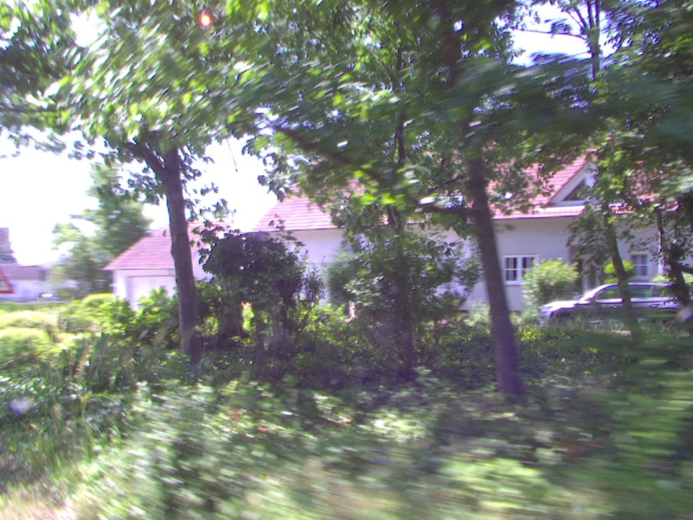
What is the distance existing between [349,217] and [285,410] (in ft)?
35.6

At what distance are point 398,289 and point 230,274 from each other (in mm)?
2406

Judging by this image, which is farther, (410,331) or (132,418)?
(410,331)

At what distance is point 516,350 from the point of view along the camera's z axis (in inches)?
274

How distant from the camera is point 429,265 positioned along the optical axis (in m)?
9.05

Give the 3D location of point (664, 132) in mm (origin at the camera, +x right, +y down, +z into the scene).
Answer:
(2326, -887, 4749)

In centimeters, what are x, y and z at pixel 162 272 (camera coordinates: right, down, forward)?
(-914, 63, 3139)

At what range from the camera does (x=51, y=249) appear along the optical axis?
37314 millimetres

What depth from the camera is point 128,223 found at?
116 ft

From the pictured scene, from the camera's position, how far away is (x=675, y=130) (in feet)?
13.5

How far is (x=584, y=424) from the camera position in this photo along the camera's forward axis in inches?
239

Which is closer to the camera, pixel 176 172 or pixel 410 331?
pixel 410 331

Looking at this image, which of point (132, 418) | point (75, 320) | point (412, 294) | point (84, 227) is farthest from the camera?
point (84, 227)

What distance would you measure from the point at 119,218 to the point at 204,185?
84.5ft

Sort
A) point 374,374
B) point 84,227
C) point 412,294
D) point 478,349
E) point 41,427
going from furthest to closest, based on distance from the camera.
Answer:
point 84,227 > point 478,349 > point 374,374 > point 412,294 > point 41,427

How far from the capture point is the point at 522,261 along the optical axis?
87.2 ft

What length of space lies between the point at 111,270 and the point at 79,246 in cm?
237

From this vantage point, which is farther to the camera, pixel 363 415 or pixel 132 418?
pixel 363 415

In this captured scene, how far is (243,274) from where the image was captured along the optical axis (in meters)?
8.52

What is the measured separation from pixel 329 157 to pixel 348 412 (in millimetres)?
2188

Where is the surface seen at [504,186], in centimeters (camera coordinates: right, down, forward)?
(463, -207, 1892)

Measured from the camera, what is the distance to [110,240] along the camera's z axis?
36.2 metres

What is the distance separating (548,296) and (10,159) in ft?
58.0
